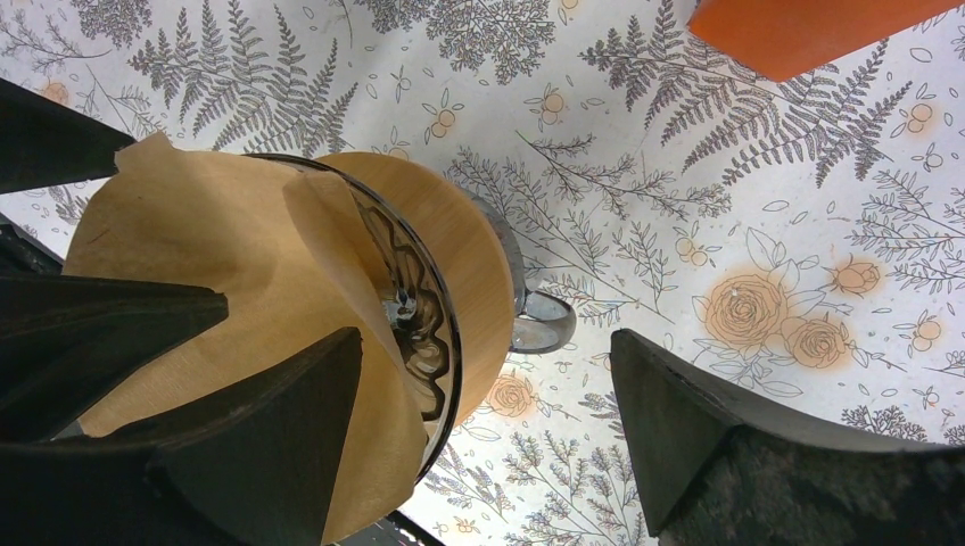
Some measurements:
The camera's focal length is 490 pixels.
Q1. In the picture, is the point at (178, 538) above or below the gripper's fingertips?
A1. The point at (178, 538) appears below the gripper's fingertips in the picture.

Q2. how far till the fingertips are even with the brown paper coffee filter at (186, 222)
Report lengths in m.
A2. Estimated 0.010 metres.

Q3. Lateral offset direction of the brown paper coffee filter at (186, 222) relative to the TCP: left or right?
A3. Going by the photo, left.

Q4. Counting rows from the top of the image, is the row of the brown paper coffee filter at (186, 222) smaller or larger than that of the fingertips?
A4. The row number is smaller for the brown paper coffee filter at (186, 222).

